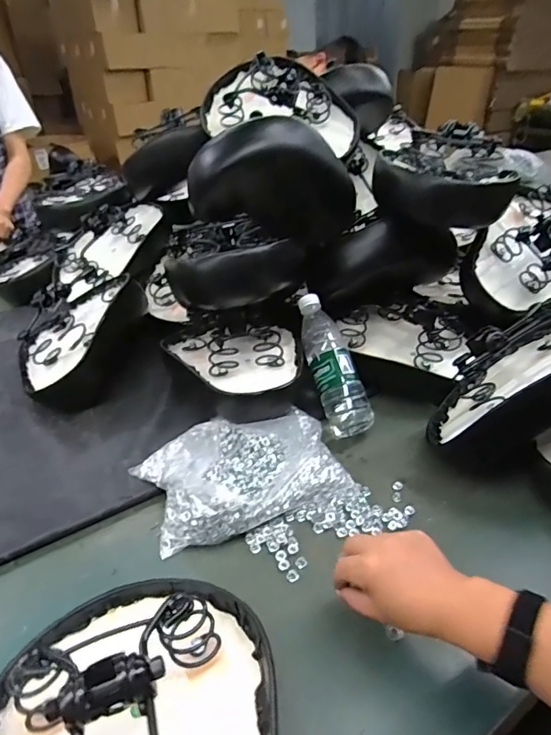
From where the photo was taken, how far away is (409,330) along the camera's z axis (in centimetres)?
83.0

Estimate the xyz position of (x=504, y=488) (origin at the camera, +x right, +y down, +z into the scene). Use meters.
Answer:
(0.291, 0.154, 0.592)

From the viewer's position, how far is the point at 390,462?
0.664m

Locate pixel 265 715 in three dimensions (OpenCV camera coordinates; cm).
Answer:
(-0.7, 25.5, 34.2)

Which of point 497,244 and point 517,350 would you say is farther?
point 497,244

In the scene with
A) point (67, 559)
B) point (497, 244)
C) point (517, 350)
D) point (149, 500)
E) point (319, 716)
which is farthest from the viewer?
point (497, 244)

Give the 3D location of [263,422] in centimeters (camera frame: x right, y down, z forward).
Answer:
(-1.6, 7.8, 67.0)

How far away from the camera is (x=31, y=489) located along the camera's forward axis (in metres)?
0.620

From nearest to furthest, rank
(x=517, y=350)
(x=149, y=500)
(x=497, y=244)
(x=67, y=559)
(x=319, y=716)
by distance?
(x=319, y=716), (x=67, y=559), (x=149, y=500), (x=517, y=350), (x=497, y=244)

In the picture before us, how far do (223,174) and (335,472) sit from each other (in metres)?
0.447

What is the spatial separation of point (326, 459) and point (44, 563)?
34.7 cm

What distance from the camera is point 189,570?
1.751ft

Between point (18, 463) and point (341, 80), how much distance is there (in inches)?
34.58

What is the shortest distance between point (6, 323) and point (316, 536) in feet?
2.721

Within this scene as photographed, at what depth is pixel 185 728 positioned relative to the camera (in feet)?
1.221

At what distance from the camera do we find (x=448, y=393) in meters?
0.694

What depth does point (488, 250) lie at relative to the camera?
31.14 inches

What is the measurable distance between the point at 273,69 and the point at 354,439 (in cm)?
66.0

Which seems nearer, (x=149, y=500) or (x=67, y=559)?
(x=67, y=559)

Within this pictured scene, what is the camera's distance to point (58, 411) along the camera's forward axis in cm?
75.6

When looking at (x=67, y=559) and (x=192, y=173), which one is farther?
(x=192, y=173)

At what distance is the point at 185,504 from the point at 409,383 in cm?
39.3

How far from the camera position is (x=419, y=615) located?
372mm
